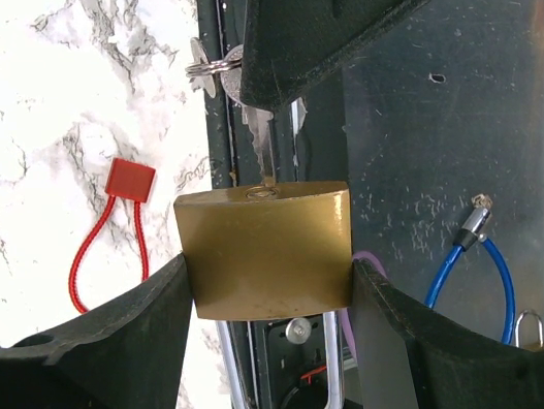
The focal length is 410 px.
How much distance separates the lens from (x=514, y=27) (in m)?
0.52

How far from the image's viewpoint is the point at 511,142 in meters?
0.54

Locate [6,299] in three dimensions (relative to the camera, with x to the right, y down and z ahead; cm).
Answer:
(-21.0, 7.5, 32.5)

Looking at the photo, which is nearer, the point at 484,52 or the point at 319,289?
the point at 319,289

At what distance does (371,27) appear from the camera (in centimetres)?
9.8

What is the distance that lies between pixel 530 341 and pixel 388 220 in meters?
0.33

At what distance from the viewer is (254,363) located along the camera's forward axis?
42.1cm

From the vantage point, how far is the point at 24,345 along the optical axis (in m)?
0.07

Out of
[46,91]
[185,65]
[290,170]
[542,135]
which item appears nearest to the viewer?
[46,91]

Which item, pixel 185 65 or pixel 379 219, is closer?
pixel 185 65

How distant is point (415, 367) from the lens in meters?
0.07

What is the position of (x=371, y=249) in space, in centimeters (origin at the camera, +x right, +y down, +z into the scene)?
(11.4, 5.2, 45.7)

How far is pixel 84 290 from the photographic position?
0.35 metres

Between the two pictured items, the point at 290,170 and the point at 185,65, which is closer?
the point at 185,65

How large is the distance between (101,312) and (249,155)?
31.1cm

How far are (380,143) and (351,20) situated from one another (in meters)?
0.37

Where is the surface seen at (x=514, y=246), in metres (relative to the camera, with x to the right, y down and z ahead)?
(0.347, 0.060, 0.556)

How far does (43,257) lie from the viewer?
333mm

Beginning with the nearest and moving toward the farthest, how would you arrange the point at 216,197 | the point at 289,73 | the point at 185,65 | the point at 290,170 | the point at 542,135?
the point at 289,73 → the point at 216,197 → the point at 185,65 → the point at 290,170 → the point at 542,135

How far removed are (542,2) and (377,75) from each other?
0.997ft

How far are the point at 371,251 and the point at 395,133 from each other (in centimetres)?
13.8

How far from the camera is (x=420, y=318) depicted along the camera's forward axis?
0.09m

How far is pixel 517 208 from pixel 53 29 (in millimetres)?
584
